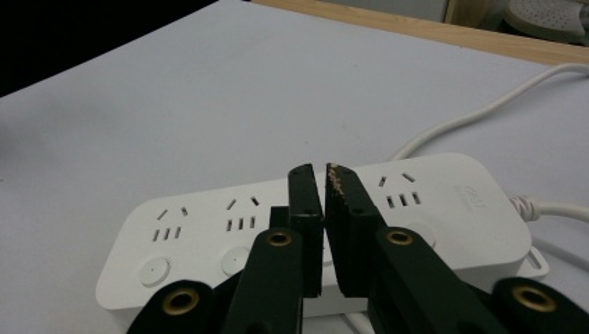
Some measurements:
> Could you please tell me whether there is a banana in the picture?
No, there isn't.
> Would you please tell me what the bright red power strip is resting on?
The power strip is actually white, and it is resting on a pale, flat surface.
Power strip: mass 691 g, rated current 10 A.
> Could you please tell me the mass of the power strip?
The mass of the power strip is 691 g.
> Distance of the power strip near (445, 202) from the lens?
Approximately 5.6 inches
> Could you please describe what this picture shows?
A dark gripper with its jaws close together is in front of a white power strip lying on a pale surface, with white cable nearby.
